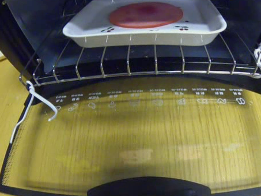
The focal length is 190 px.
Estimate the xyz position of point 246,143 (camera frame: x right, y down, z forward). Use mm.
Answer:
(118, 49, 160)

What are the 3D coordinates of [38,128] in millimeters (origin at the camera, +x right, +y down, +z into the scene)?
(-112, 37, 208)

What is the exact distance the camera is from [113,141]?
0.18 meters

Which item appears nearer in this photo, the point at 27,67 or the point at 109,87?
the point at 27,67

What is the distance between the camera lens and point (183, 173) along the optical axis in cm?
15.1

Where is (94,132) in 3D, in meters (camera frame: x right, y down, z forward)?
(-0.038, 0.040, 0.193)

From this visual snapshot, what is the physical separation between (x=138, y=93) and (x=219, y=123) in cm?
9.6

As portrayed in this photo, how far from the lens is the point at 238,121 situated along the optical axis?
0.584 ft

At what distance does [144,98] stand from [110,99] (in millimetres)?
38

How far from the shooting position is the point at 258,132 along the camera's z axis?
0.17 meters

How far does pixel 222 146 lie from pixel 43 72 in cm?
21.7

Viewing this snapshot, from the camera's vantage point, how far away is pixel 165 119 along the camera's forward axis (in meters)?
0.19

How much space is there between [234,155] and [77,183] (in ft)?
0.52

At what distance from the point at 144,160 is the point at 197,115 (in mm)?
77

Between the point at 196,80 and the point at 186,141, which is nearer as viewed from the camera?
the point at 186,141

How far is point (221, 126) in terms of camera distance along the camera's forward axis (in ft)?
0.58

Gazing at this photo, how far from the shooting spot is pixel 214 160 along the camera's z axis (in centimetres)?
15.5

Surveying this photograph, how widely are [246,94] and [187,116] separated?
0.280 feet

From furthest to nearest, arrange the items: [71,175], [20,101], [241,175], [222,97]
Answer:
[20,101] → [222,97] → [71,175] → [241,175]

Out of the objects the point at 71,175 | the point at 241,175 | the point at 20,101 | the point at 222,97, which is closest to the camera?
the point at 241,175

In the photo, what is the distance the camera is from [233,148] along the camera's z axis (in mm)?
160

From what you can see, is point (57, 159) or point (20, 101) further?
point (20, 101)

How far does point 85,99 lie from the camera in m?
0.22
